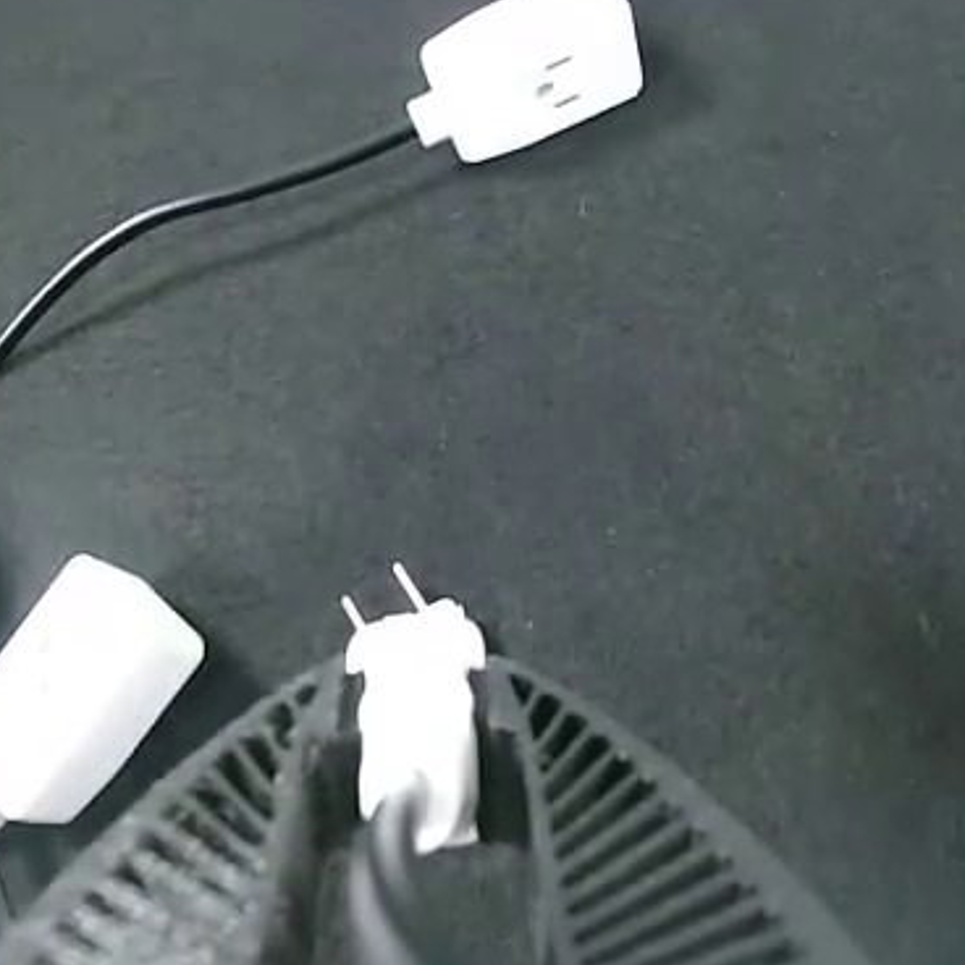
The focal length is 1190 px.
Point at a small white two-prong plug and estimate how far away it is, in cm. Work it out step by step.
Position in the image: (415, 693)
Edge pixels: (358, 712), (476, 702)
Apparent size = √((476 - 358)² + (712 - 702)²) = 118 px
True size ≈ 1.2 cm
Depth = focal length · true size / apparent size = 1190 · 1.2 / 118 = 12.1 cm
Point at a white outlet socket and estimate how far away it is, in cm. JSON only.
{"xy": [528, 69], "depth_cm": 27.6}
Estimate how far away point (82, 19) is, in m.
0.363
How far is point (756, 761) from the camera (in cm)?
21.2
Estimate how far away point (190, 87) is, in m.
0.335
